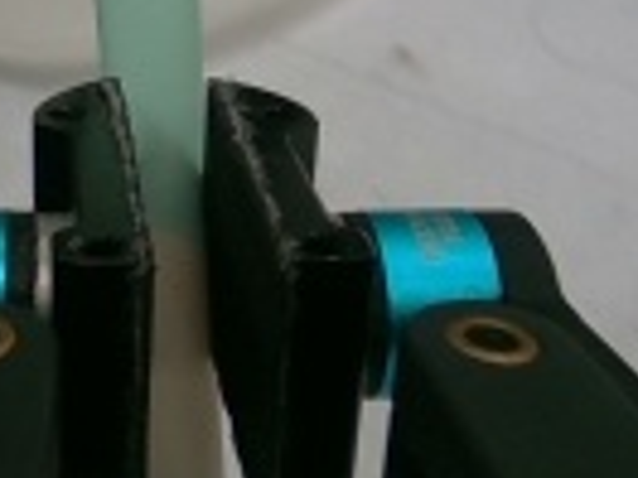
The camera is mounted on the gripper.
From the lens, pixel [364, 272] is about 7.5 cm away.
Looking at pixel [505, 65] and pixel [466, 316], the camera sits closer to pixel [466, 316].
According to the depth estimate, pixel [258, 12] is 31.4 cm from the camera.
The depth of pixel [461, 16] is 29.8 cm.
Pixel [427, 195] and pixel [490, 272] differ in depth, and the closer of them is pixel [490, 272].
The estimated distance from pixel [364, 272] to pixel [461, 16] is 23.4 cm.
